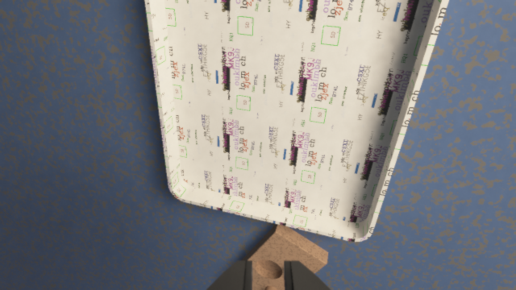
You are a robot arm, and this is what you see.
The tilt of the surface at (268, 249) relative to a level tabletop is 0 deg.
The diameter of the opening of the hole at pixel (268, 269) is 28 mm.
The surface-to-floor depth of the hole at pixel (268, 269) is 9 mm.
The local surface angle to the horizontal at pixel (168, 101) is 90 deg.
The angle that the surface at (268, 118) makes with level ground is 0 deg.
